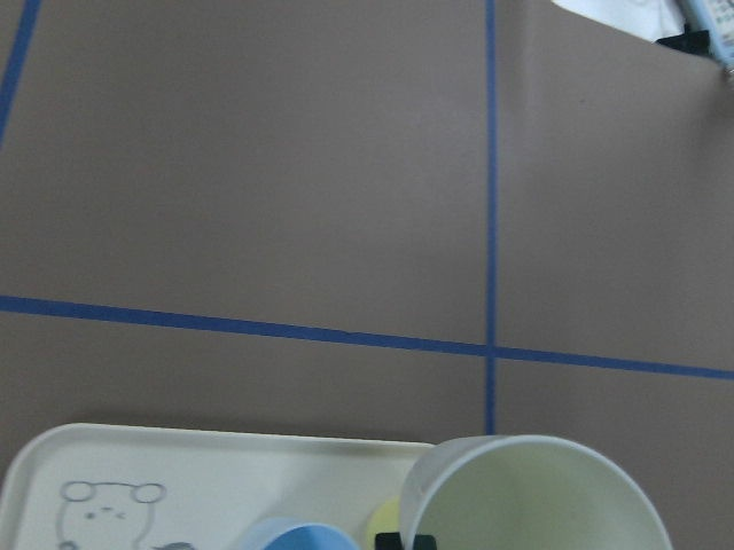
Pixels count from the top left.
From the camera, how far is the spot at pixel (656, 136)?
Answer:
60.0 cm
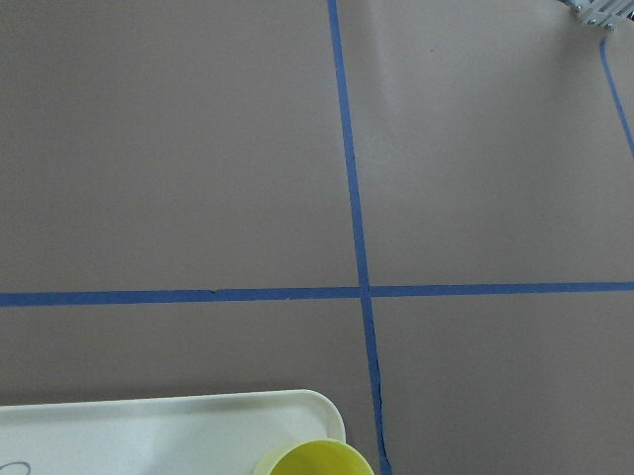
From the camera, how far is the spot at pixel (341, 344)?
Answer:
39.0 cm
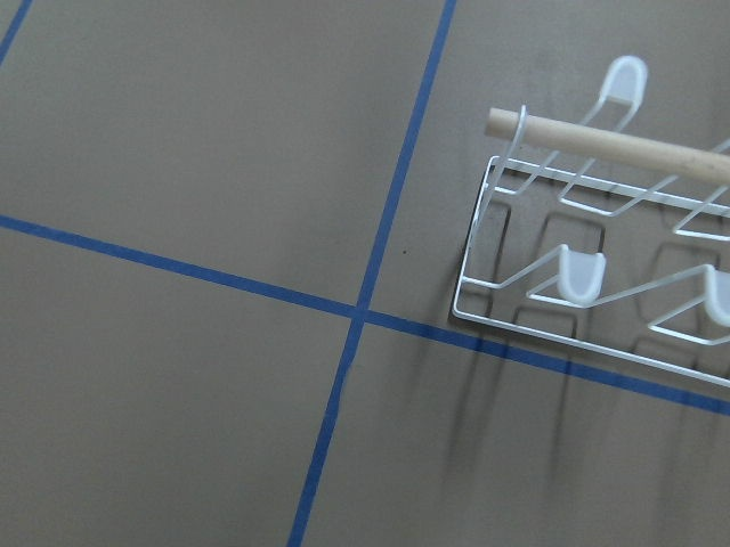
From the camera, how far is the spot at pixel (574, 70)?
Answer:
44.5 cm
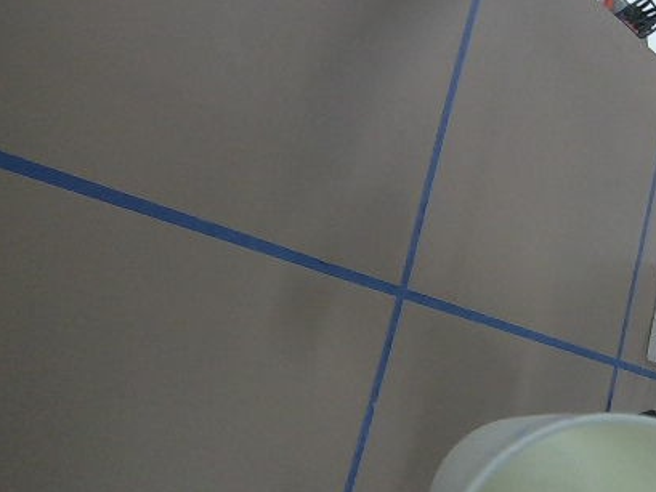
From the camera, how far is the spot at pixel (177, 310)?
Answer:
54.7 cm
